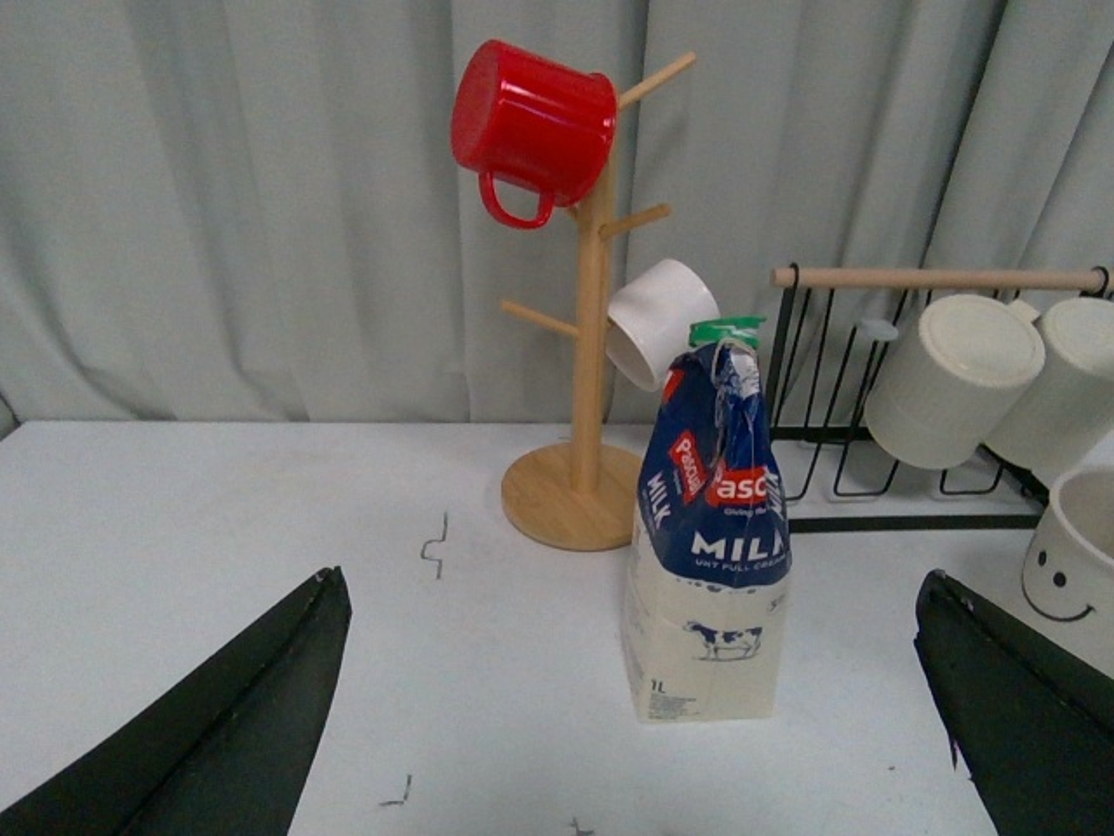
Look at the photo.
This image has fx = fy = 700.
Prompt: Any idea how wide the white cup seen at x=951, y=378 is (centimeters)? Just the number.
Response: 7.6

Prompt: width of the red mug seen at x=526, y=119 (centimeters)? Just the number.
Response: 8.7

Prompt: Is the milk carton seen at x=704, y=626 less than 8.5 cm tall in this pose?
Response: No

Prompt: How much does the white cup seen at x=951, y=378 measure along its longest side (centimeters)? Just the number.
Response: 12.5

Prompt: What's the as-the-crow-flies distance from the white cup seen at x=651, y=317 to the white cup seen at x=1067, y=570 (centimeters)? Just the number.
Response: 26.7

